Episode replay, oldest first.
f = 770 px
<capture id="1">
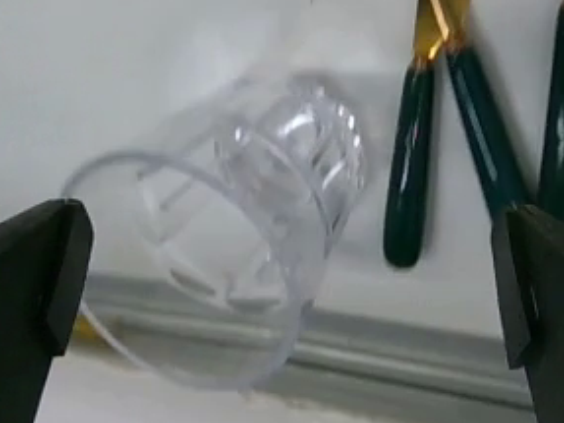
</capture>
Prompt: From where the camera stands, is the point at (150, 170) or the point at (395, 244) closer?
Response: the point at (395, 244)

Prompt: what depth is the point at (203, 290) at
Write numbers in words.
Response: three hundred fifty-nine millimetres

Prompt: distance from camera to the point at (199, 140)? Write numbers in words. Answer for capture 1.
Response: three hundred seventeen millimetres

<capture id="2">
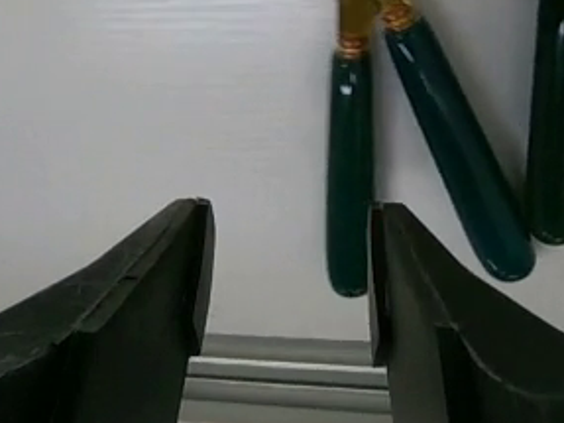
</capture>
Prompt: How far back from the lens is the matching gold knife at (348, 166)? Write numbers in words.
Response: two hundred four millimetres

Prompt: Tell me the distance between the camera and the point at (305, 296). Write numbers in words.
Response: two hundred fifty-three millimetres

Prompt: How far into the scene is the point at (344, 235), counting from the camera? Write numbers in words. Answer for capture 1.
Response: three hundred twelve millimetres

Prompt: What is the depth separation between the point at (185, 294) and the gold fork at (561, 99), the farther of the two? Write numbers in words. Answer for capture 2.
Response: thirty-six millimetres

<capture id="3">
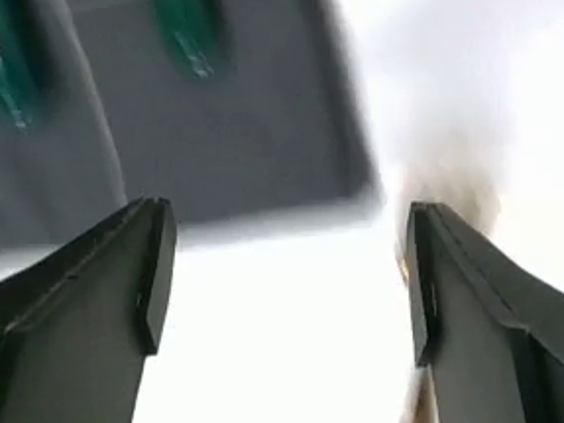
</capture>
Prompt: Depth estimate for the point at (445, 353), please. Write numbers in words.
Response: one hundred twenty-two millimetres

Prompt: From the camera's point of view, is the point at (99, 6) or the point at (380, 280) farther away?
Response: the point at (380, 280)

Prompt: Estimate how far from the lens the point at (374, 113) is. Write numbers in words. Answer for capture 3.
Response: two hundred sixteen millimetres

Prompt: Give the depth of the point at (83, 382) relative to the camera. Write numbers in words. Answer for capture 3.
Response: one hundred eight millimetres

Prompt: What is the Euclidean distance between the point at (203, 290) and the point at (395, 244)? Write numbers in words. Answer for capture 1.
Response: one hundred six millimetres

